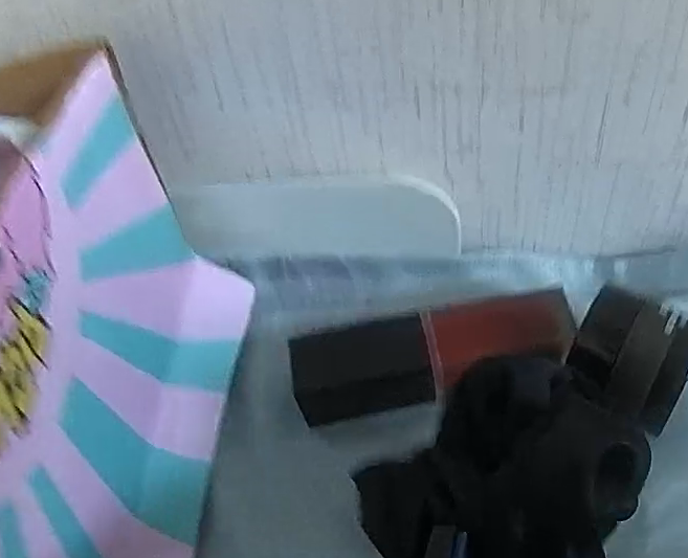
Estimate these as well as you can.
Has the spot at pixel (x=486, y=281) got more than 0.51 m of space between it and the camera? No
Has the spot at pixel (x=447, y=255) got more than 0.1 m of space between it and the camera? Yes
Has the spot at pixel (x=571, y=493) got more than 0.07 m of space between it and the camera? Yes
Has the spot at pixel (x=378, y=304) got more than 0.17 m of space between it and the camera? Yes
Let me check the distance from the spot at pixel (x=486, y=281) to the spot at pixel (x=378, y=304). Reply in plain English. It's about 0.040 m.
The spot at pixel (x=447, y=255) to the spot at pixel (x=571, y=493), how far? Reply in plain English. Somewhere around 0.140 m.
